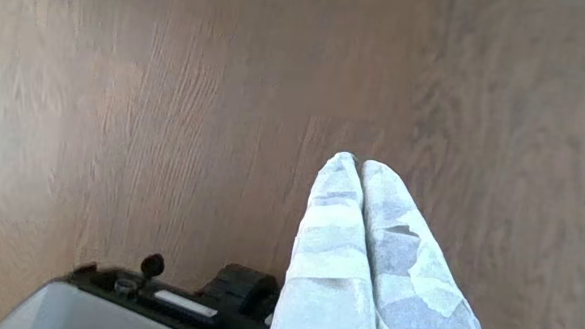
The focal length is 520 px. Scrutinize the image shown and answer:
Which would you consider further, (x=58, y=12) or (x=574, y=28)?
(x=58, y=12)

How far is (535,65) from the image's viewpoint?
22.74 inches

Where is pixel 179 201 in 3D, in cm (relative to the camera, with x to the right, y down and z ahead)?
(-16.4, 5.5, 76.6)

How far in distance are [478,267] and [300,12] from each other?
389mm

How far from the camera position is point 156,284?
0.566m

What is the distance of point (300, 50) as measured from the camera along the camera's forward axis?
68.9 cm

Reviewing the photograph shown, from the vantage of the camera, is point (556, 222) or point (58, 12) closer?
point (556, 222)

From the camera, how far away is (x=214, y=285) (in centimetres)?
65.0

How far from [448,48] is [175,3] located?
38.7 centimetres

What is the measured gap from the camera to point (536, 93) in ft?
1.896

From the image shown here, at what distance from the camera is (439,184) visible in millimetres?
622

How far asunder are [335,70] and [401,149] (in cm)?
13.2

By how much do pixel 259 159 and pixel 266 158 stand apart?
0.011 metres

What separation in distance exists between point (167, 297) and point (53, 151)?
43.7 cm

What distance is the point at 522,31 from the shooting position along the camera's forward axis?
22.94 inches

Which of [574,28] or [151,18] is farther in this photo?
[151,18]

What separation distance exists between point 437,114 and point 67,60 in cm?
57.7

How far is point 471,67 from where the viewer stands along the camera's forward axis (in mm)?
605

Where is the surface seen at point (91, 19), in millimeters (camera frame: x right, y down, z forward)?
(-304, -219, 819)

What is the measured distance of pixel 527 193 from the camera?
583mm

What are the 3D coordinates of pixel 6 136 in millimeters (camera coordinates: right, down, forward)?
(-479, -46, 894)
